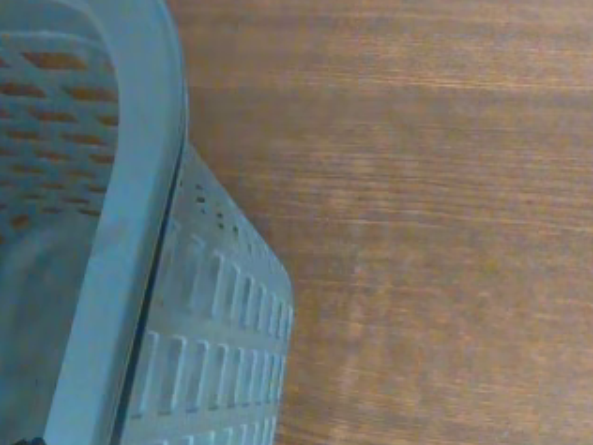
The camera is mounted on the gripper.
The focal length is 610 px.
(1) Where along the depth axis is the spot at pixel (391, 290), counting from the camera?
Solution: around 0.416 m
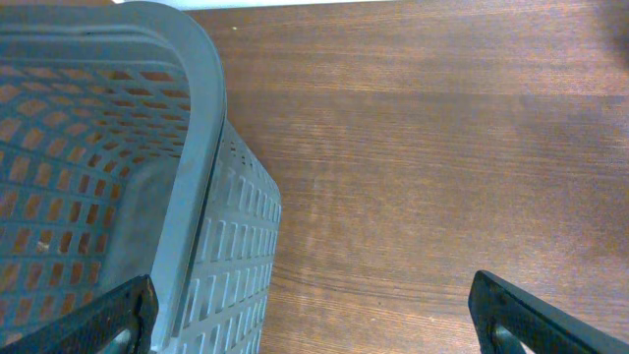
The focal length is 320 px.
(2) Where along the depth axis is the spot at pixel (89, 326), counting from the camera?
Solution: around 0.067 m
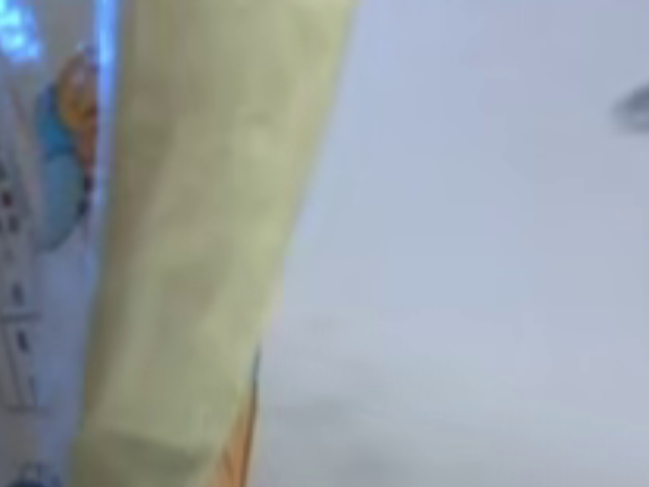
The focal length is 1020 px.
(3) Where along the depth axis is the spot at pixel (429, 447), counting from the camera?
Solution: around 0.457 m
